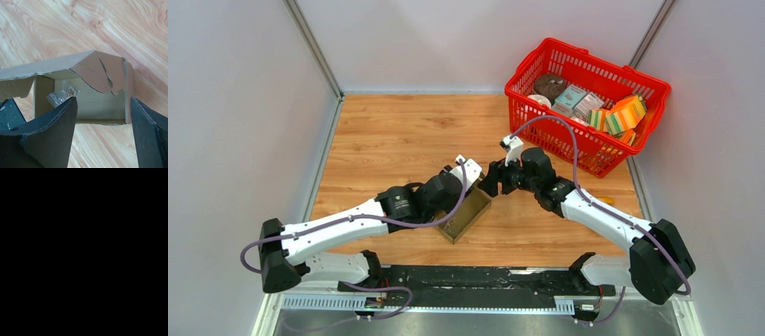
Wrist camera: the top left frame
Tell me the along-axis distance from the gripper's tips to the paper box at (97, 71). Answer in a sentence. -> The paper box at (97, 71) is 0.012 meters ahead.
